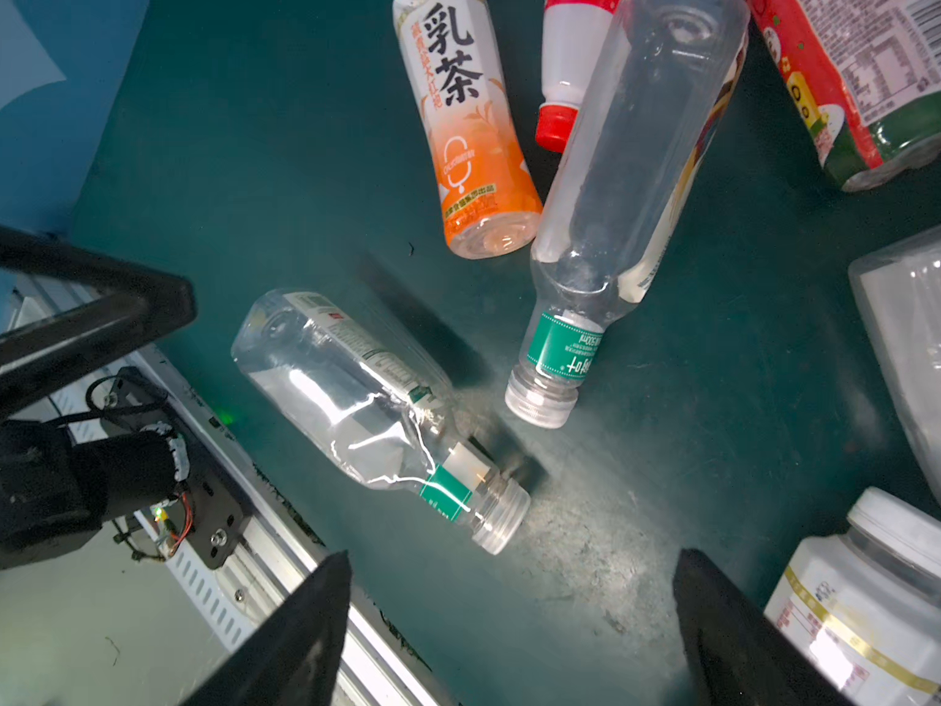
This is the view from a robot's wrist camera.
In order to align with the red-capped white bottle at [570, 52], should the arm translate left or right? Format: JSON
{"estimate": "right"}
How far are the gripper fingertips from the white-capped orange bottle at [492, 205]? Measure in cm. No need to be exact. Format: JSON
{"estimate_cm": 17}
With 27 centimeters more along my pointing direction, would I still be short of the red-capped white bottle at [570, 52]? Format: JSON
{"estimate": false}
